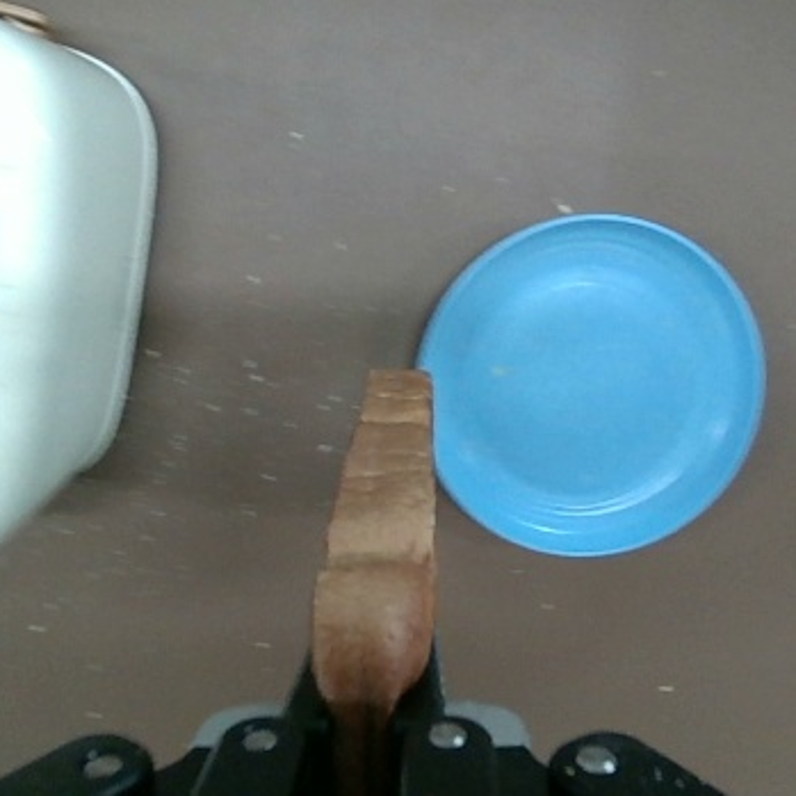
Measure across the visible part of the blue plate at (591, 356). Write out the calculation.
Actual span ≈ 19.8 cm
Edge pixels: (567, 217), (624, 550)
Span in pixels = √((624 - 567)² + (550 - 217)²) = 338 px
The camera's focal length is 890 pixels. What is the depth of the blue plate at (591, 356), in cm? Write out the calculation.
Distance = focal length × actual span / span in pixels = 890 × 19.8 / 338 = 52.1 cm
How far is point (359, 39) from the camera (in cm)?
47.8
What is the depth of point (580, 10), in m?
0.49
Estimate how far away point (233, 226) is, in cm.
48.7
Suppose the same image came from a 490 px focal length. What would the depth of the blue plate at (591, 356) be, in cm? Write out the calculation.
Distance = focal length × actual span / span in pixels = 490 × 19.8 / 338 = 28.7 cm
